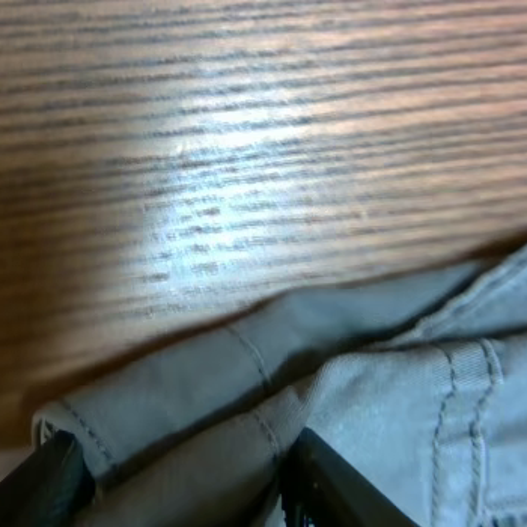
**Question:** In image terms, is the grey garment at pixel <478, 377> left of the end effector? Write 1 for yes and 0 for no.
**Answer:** 0

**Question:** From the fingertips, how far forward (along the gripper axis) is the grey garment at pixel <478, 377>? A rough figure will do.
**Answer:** Approx. 2 cm.

